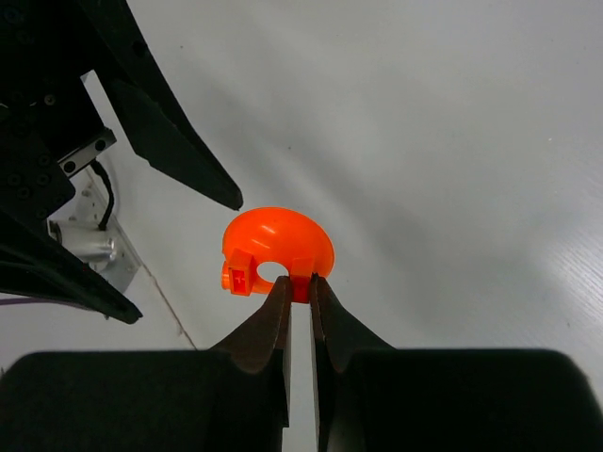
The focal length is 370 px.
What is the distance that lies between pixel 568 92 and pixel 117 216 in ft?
1.991

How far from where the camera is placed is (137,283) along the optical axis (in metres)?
0.559

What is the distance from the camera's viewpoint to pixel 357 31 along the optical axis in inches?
15.07

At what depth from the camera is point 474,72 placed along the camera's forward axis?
1.058ft

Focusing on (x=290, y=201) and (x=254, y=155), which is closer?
(x=290, y=201)

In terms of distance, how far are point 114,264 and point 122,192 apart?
116 mm

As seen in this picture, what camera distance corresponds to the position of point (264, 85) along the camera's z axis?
445 millimetres

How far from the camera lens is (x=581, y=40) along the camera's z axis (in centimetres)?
28.3

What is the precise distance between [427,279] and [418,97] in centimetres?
17.0

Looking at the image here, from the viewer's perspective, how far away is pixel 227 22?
0.481 m

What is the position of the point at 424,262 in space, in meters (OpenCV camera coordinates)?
(0.107, 0.029, 0.341)

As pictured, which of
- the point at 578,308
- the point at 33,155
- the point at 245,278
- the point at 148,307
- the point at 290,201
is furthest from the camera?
the point at 148,307

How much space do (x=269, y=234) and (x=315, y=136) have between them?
28.5 cm

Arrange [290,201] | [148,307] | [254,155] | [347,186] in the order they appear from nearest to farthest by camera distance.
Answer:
[347,186] < [290,201] < [254,155] < [148,307]

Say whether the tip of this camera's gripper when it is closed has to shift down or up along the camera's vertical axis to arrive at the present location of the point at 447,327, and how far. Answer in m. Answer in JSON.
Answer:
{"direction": "down", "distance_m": 0.064}

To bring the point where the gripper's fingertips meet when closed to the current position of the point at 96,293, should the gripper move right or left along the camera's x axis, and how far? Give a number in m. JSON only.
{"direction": "left", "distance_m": 0.078}

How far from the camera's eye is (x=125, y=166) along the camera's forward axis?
1.940 ft

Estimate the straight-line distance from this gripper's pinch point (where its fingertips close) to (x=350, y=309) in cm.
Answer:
24.2

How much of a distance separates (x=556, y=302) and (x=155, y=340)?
49.3cm

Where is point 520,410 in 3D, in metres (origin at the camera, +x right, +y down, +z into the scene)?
(0.018, 0.015, 0.031)

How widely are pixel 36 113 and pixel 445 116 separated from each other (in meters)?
0.304

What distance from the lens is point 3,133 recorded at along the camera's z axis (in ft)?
0.489

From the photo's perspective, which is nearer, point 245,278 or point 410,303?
point 245,278

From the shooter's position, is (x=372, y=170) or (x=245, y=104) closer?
(x=372, y=170)

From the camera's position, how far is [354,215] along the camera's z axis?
0.379m

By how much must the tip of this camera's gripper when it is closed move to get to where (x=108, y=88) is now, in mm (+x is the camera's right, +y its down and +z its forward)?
(-89, -87, 20)

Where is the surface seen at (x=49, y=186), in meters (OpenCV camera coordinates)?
(-0.122, -0.021, 0.173)
